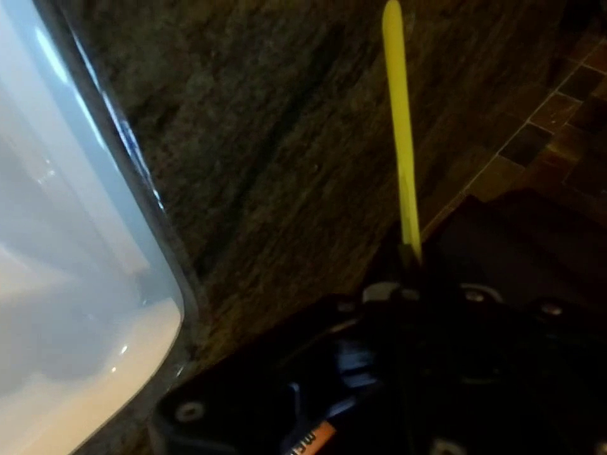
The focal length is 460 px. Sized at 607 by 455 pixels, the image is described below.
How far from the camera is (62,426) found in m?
0.305

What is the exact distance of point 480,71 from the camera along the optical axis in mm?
444

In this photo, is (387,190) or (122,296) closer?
(122,296)

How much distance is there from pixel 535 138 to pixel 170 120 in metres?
0.617

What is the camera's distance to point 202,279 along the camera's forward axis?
0.281 m

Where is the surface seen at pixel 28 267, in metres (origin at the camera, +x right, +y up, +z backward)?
(-0.201, -0.030, -0.352)

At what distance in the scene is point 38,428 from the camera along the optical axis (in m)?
0.303

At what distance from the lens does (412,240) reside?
16.0 centimetres

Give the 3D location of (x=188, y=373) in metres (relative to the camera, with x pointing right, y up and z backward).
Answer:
(-0.079, -0.102, -0.327)

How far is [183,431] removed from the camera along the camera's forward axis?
81 millimetres

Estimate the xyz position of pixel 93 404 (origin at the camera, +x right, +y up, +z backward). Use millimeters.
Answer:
(-138, -117, -314)

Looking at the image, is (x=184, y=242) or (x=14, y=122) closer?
(x=14, y=122)

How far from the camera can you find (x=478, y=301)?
123 mm

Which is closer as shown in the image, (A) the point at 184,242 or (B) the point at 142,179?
(B) the point at 142,179

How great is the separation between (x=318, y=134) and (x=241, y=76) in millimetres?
83

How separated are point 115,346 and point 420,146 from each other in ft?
0.998

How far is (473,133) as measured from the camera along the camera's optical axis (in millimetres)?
529

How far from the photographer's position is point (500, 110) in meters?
0.564

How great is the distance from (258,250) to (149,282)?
0.071m

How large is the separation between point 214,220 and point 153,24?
11.1 centimetres

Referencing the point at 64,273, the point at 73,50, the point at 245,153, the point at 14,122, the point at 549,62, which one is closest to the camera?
the point at 73,50

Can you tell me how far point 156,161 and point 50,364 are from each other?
199mm

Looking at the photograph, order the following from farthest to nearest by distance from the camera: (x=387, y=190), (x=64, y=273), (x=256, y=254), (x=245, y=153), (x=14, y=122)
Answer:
(x=387, y=190), (x=64, y=273), (x=256, y=254), (x=245, y=153), (x=14, y=122)
